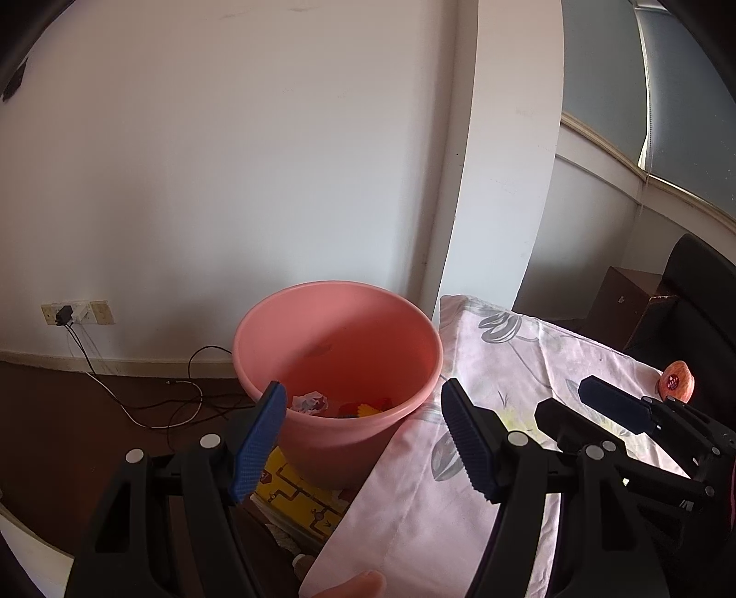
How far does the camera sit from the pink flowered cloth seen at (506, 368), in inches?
12.8
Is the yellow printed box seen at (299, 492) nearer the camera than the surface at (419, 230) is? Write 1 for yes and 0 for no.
1
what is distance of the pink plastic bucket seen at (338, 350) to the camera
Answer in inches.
17.0
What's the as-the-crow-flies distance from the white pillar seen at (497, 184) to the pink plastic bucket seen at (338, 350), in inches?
19.8
